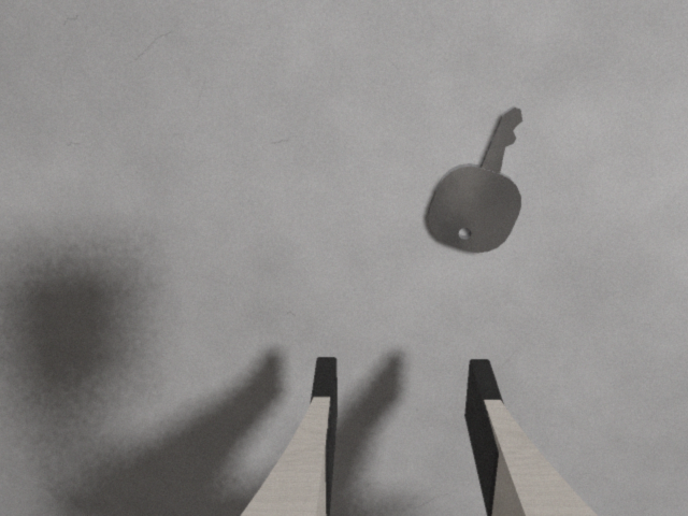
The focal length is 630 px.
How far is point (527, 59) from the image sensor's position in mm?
183

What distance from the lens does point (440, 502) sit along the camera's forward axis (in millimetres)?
253

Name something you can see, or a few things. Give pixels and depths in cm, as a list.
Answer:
- key [478, 196]: 19.7 cm

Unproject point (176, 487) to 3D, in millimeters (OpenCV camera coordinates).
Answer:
(-69, 95, 262)

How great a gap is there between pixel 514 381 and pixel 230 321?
4.12 inches

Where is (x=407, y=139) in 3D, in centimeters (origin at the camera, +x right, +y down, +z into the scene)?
(2.0, -3.7, 19.6)

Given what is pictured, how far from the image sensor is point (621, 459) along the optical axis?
237 millimetres

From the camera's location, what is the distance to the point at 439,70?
0.187 metres

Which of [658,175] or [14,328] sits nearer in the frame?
[658,175]

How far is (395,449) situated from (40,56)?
0.183 metres

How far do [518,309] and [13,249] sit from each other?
177 mm

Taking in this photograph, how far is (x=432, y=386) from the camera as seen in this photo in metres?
0.231

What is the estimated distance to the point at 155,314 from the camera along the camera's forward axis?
0.753 feet

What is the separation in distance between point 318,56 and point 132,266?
9.7 cm

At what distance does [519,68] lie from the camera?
0.184 m

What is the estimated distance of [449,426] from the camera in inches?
9.36

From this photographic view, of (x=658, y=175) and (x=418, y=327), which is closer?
(x=658, y=175)
